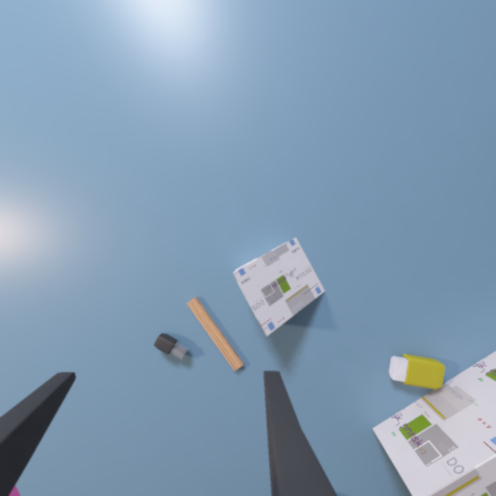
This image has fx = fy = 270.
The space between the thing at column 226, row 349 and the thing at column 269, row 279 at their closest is 4.7cm.
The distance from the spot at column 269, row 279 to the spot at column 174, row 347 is 12.8cm.
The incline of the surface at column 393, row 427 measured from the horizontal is 90°.
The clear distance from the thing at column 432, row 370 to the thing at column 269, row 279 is 9.7cm.
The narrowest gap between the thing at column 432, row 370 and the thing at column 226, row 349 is 15.5cm.
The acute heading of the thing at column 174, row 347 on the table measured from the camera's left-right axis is 28°.
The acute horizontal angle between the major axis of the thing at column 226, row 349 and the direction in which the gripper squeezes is 54°.
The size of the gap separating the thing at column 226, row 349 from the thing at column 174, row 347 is 2.8cm.
